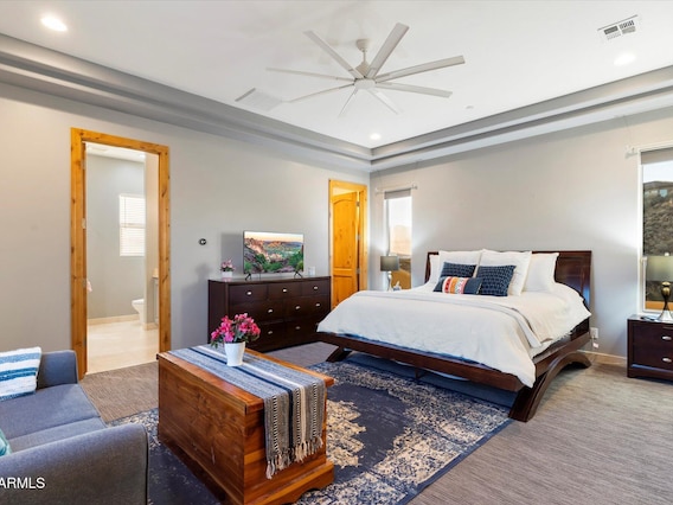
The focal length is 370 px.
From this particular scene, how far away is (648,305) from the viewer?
397cm

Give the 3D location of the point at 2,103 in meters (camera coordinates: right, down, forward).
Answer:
(-2.94, -1.31, 3.30)

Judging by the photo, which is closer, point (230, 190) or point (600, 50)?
point (600, 50)

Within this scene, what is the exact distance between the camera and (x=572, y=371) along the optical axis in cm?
388

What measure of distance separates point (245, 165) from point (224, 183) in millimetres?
420

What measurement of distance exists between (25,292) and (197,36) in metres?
2.73

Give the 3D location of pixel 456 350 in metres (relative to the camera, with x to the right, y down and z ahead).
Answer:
(0.97, 0.79, 2.99)

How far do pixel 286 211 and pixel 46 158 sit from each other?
111 inches

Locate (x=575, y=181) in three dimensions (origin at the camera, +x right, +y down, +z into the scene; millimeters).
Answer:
(2873, -849, 4453)

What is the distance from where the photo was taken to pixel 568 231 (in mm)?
4511

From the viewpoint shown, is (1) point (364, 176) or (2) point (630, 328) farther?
(1) point (364, 176)

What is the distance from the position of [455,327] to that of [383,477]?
54.6 inches

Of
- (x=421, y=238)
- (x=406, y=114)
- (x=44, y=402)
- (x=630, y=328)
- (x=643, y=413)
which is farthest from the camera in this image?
(x=421, y=238)

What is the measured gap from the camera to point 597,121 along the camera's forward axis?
14.0 ft

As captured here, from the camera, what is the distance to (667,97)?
11.8 feet

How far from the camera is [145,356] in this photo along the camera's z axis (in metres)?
4.44

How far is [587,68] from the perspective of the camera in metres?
3.40

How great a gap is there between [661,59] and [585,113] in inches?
31.8

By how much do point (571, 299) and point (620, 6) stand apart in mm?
2678

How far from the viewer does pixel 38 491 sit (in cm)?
104

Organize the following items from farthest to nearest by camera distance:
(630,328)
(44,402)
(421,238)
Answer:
(421,238)
(630,328)
(44,402)

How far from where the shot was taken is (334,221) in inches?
274

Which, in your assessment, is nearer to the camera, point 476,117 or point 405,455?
point 405,455
